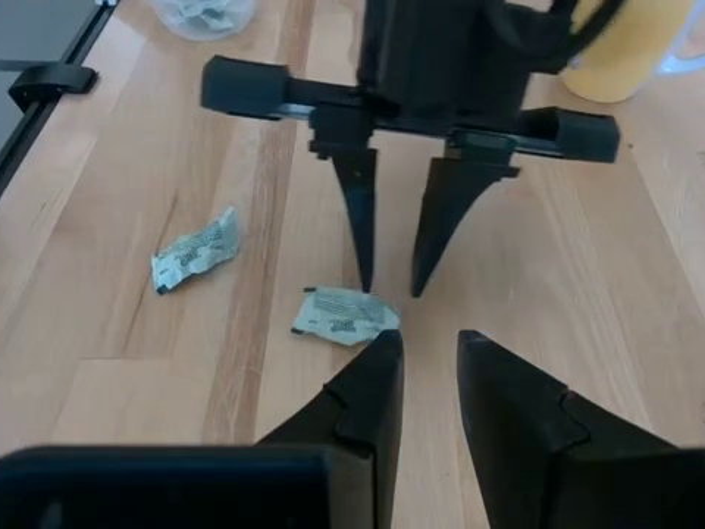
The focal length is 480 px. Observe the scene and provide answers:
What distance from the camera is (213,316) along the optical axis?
0.854 ft

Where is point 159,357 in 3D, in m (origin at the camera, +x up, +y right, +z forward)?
(-0.048, -0.098, 0.248)

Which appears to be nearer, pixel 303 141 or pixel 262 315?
pixel 262 315

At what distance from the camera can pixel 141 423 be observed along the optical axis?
0.752ft

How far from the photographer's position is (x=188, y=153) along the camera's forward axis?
0.335 m

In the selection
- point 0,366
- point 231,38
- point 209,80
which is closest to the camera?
point 209,80

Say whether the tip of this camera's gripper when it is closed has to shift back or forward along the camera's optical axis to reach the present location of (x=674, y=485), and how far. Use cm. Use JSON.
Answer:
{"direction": "back", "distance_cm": 7.2}

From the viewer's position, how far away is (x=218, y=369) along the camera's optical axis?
24.2 cm

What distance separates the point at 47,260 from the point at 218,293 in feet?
0.352

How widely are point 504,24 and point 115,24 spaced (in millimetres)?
412

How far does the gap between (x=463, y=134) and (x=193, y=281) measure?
0.168m

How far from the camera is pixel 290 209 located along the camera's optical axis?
30.1cm

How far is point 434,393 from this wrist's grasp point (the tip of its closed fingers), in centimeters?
13.1

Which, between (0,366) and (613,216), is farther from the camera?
(613,216)

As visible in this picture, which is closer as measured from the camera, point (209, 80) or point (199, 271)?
point (209, 80)

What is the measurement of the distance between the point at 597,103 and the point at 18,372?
410 mm

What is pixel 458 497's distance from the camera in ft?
0.662

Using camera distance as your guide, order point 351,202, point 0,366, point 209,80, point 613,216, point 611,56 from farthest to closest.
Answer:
point 611,56 → point 613,216 → point 0,366 → point 351,202 → point 209,80

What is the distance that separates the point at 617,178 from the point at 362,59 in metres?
0.203

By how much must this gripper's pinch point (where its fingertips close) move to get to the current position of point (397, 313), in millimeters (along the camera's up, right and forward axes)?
(-7, 7, 147)

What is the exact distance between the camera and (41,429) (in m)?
0.231

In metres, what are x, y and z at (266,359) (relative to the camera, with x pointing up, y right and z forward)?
(-0.048, -0.043, 0.244)

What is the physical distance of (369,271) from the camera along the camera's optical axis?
0.235 meters

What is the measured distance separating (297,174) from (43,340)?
0.172m

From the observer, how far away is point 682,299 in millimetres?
250

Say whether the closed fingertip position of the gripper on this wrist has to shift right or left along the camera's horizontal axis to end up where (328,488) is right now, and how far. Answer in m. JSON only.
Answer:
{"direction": "left", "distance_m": 0.019}

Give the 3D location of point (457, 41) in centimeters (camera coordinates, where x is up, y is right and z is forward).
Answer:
(7.9, 3.7, 16.6)
